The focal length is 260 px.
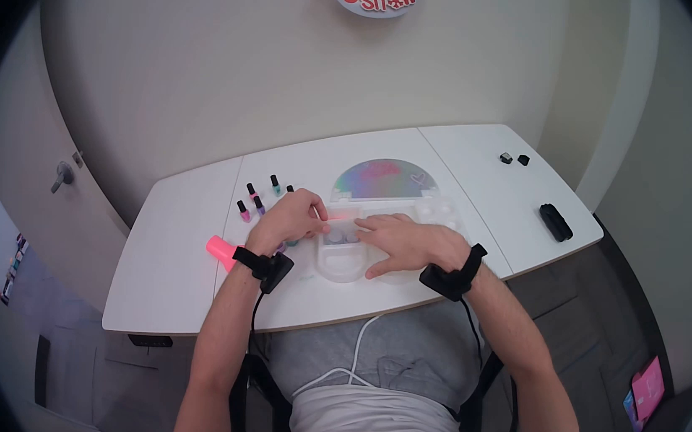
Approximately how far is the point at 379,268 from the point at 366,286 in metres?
0.076

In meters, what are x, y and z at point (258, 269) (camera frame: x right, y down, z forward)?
(-0.129, 0.077, 0.358)

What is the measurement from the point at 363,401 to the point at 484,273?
0.874 feet

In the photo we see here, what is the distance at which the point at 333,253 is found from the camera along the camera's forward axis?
1.571 ft

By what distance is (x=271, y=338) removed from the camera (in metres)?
0.502

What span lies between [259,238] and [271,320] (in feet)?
0.591

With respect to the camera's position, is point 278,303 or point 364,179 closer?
point 278,303

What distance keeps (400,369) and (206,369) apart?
0.315 m

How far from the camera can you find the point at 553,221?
1.566 feet

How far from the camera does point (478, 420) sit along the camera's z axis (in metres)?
0.401

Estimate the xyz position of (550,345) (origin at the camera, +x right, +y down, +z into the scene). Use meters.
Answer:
(0.912, 0.571, 0.771)

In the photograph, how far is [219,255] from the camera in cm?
49.1

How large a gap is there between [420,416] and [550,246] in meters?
0.457

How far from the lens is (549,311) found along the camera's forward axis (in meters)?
0.982

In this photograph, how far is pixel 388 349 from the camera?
416mm

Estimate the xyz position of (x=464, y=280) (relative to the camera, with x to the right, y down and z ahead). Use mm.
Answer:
(153, 83, 301)

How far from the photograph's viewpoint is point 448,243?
31.4 centimetres

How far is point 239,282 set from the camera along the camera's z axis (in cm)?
34.0

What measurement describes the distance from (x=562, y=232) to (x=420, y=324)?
407mm
